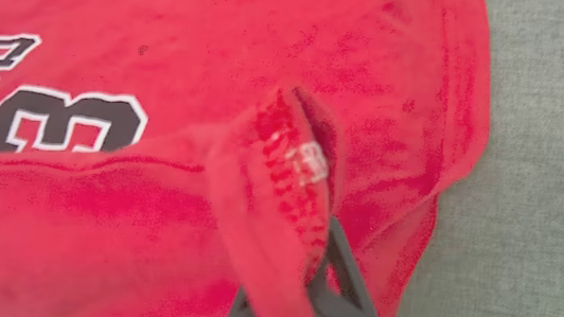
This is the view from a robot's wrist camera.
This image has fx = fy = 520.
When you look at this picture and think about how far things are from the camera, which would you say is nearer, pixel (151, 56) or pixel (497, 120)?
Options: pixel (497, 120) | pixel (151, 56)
pixel (497, 120)

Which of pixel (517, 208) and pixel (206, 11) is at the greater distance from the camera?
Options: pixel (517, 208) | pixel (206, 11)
pixel (206, 11)

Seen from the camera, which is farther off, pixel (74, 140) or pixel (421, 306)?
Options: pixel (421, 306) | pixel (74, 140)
pixel (74, 140)

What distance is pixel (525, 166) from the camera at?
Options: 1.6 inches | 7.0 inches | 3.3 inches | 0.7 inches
7.0 inches

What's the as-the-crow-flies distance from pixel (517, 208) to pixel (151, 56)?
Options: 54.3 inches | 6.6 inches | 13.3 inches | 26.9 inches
6.6 inches

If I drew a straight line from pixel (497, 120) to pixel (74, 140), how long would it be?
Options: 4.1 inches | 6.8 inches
6.8 inches

